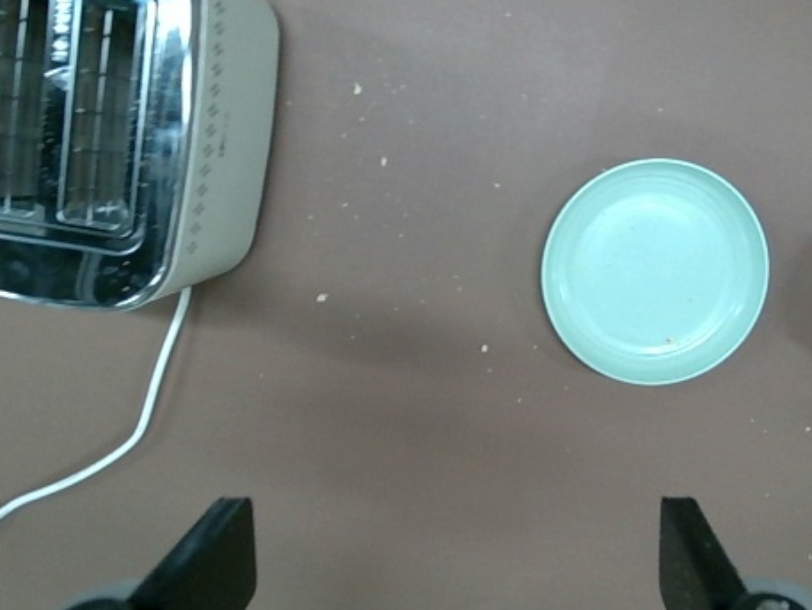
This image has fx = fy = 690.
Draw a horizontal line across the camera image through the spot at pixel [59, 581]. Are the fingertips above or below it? above
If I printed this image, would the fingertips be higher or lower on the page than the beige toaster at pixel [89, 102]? lower
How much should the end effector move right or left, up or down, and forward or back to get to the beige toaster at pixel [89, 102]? left by 24.6 centimeters, then up by 13.1 centimeters, then forward by 27.0 centimeters
